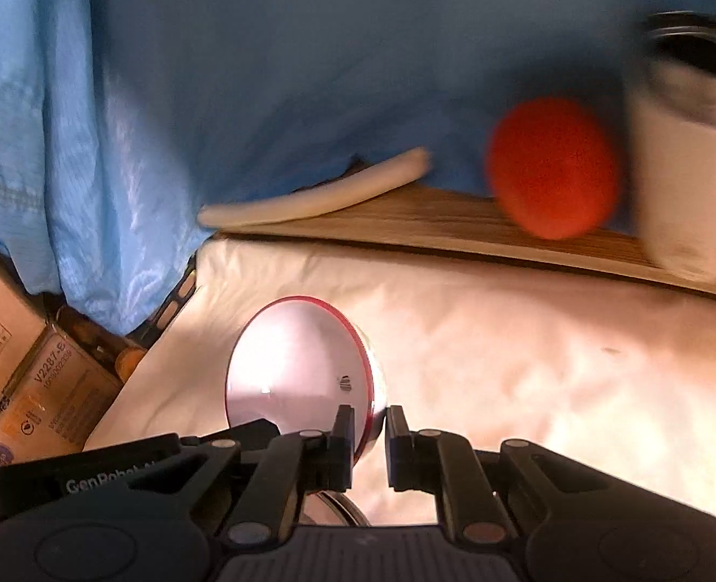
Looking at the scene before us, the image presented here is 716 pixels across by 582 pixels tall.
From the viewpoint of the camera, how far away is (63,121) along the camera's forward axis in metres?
0.210

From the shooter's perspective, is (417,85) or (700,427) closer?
(700,427)

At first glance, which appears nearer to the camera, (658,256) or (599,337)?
(658,256)

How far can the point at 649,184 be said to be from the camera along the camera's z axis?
130mm

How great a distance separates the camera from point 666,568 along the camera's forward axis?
3.4 centimetres

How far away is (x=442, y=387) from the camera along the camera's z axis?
0.242 m

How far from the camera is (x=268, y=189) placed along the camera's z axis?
34.3 cm

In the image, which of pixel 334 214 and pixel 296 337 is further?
pixel 334 214

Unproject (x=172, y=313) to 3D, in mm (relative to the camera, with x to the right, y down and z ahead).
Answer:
(-220, 24, 443)

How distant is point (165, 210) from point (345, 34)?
23.1cm

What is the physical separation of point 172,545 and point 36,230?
0.286 meters

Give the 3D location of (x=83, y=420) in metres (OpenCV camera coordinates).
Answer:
(-0.309, 0.138, 0.354)

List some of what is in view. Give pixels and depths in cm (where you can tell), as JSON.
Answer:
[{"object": "cup", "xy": [704, 161]}, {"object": "orange ball", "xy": [552, 166], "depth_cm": 15.8}, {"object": "wooden ledge", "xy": [417, 226], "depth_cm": 24.4}]

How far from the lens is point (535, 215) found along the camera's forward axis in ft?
0.586

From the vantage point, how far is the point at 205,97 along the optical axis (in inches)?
11.00

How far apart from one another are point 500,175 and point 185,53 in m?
0.241

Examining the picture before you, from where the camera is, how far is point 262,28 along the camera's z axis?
22.3cm

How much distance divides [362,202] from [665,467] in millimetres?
256
